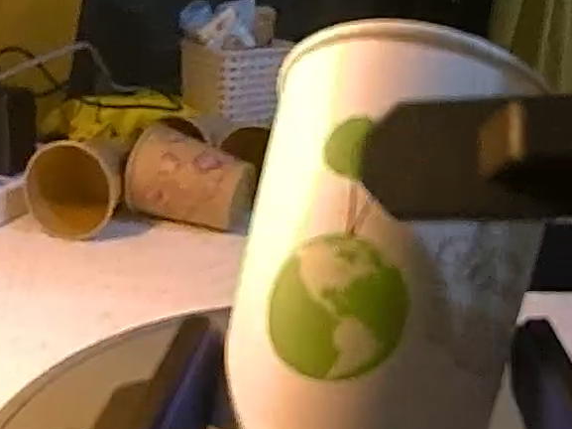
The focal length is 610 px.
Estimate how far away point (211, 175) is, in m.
0.44
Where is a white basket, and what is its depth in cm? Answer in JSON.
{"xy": [225, 81], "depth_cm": 57.2}
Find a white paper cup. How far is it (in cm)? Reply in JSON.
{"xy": [368, 328], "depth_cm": 9.5}
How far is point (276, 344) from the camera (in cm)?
9.9
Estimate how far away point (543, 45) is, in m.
1.22
